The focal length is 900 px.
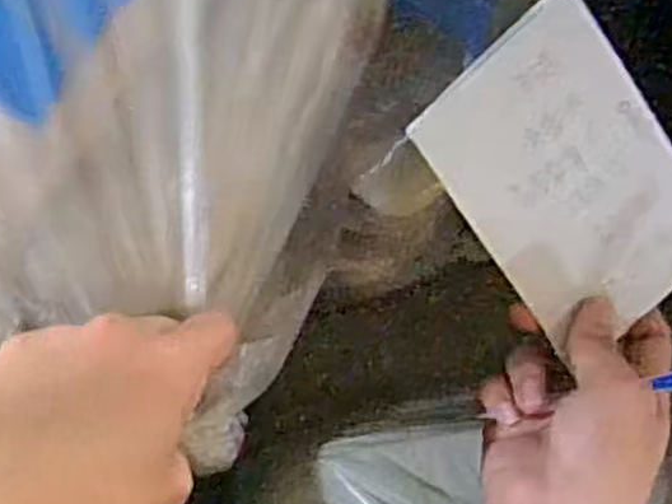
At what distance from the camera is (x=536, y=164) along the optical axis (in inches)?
17.66

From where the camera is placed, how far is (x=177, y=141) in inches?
14.85

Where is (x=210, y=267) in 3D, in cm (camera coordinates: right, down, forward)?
(-5.8, 0.7, 40.8)

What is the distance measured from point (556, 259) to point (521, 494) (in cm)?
11.7

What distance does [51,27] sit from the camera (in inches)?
13.30

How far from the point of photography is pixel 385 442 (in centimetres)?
61.5

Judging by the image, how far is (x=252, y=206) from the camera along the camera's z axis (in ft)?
1.377

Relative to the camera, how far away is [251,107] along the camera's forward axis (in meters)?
0.406

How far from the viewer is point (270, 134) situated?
0.418 metres

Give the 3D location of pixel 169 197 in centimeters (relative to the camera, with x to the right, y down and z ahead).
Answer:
(-7.2, -2.3, 38.4)

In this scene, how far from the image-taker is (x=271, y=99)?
0.413 m

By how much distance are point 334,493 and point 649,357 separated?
220 millimetres

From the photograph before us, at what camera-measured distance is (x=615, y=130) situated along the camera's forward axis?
0.457 m

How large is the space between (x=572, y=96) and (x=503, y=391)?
141 mm

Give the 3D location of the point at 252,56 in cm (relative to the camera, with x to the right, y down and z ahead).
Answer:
(-3.7, -8.3, 39.9)

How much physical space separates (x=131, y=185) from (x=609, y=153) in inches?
9.06

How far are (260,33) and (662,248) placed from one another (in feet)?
0.744

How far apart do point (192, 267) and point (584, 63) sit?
0.668ft
